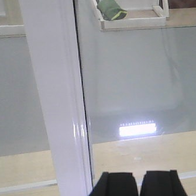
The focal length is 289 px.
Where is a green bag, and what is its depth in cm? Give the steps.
Pixel: (111, 7)
Edge pixels: (100, 1), (120, 19)
Apparent size = √((120 − 100)² + (19 − 1)²) = 27 px
True size ≈ 4.4 cm
Distance from the camera = focal length × true size ÷ apparent size = 289 × 4.4 ÷ 27 = 47.1 cm
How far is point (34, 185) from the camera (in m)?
0.717
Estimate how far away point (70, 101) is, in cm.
54.9
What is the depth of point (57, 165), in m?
0.638
